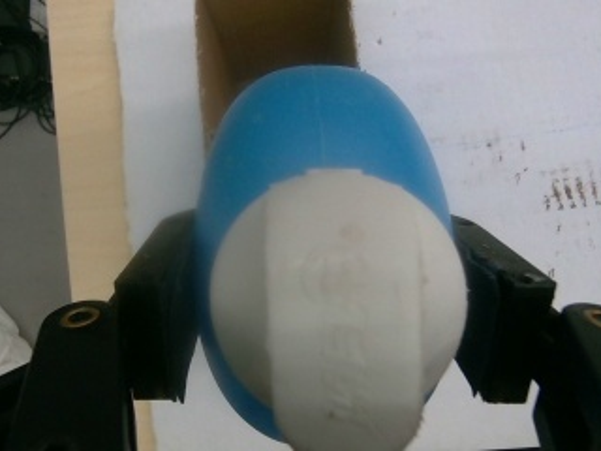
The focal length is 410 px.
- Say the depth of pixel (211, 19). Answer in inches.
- 11.4 in
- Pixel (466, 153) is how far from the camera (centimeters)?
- 40.8 cm
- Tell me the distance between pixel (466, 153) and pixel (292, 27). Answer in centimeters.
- 21.0 cm
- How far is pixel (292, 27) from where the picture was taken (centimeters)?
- 31.4 cm
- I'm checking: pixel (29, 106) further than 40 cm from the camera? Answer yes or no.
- Yes
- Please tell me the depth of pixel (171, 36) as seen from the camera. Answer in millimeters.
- 414 mm
